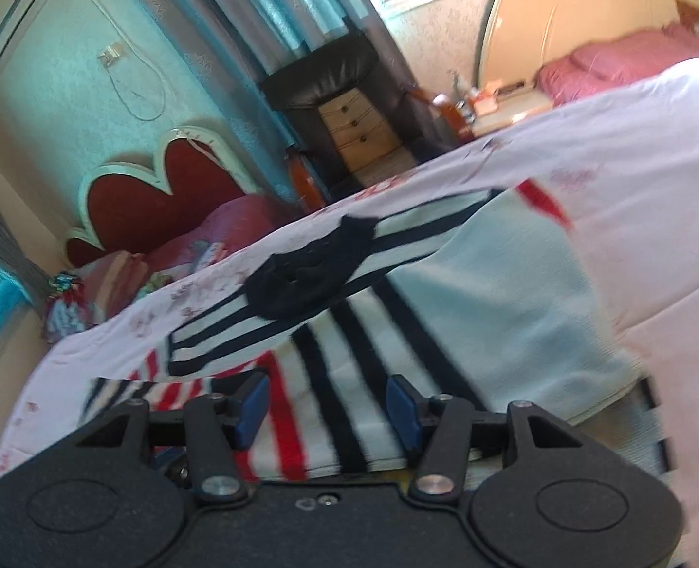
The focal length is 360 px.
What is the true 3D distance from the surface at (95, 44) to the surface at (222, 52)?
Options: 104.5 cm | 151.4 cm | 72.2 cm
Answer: 72.2 cm
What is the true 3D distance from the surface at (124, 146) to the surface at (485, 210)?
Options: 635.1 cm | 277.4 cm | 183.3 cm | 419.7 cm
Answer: 183.3 cm
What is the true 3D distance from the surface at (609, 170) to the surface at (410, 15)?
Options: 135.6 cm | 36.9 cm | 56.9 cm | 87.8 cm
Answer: 135.6 cm
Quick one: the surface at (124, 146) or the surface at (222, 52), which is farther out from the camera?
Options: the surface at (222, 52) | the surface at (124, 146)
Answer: the surface at (124, 146)
